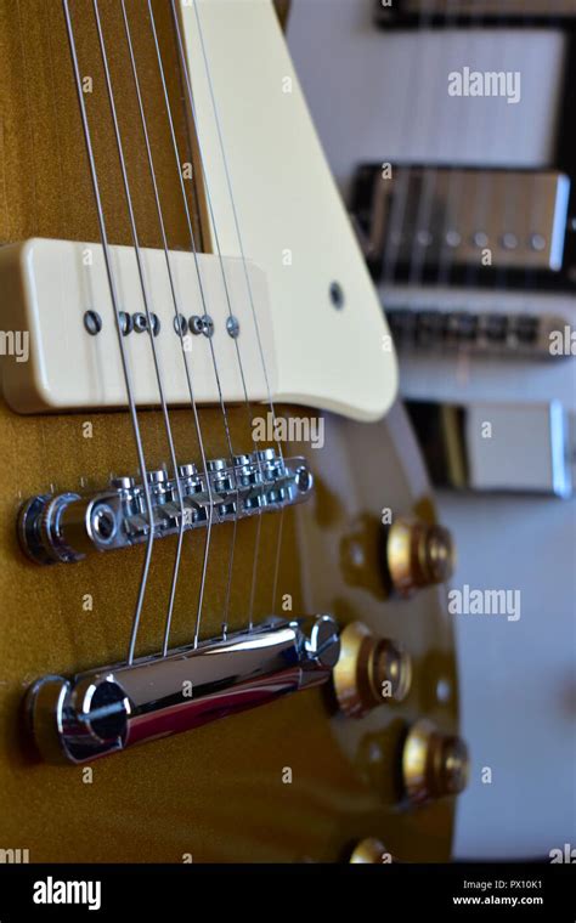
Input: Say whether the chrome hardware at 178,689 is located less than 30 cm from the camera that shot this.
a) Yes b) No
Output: b) No
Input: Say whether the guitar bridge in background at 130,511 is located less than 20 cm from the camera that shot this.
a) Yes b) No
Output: b) No
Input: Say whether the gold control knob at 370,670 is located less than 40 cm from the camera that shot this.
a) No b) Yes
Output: a) No
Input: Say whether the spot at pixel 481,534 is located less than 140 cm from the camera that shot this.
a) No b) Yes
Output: b) Yes
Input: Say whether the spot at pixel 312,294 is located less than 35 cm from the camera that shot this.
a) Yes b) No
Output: b) No
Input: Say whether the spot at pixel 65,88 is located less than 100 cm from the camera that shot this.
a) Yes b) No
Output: a) Yes
